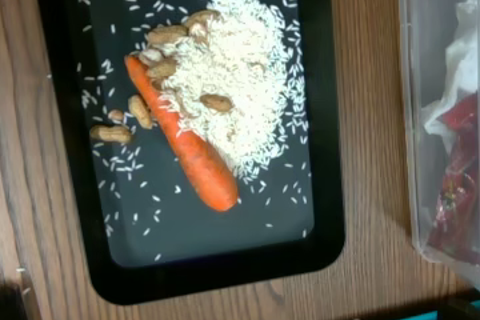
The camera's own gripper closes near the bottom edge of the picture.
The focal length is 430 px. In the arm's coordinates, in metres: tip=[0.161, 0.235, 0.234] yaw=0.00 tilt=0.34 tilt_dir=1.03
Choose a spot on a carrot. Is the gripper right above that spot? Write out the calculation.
Carrot: pixel (210, 176)
Spot straight below the gripper: (172, 156)
Offset right in the picture: about 0.026 m
Offset up in the picture: about -0.012 m
Picture right, in the arm's axes = (cos(yaw), sin(yaw)) = (cos(0.00), sin(0.00)) = (1.000, 0.000)
Picture up, in the arm's axes = (-sin(yaw), cos(yaw)) = (0.000, 1.000)
Move = offset right * picture right + offset up * picture up = 0.026 * (1.000, 0.000) + (-0.012) * (0.000, 1.000) = (0.026, -0.012) m
Target = tip + move = (0.161, 0.235) + (0.026, -0.012) = (0.187, 0.223) m
Length of the move = sqrt(0.026^2 + (-0.012)^2) = 0.029 m
Lined up (within 0.02 m)? 0.029 >= 0.02, so no
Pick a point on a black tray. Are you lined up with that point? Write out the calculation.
Black tray: pixel (204, 250)
Spot straight below the gripper: (172, 156)
Offset right in the picture: about 0.025 m
Offset up in the picture: about -0.076 m
Picture right, in the arm's axes = (cos(yaw), sin(yaw)) = (cos(0.00), sin(0.00)) = (1.000, 0.000)
Picture up, in the arm's axes = (-sin(yaw), cos(yaw)) = (0.000, 1.000)
Move = offset right * picture right + offset up * picture up = 0.025 * (1.000, 0.000) + (-0.076) * (0.000, 1.000) = (0.025, -0.076) m
Target = tip + move = (0.161, 0.235) + (0.025, -0.076) = (0.186, 0.159) m
Length of the move = sqrt(0.025^2 + (-0.076)^2) = 0.080 m
Lined up (within 0.02 m)? 0.080 >= 0.02, so no
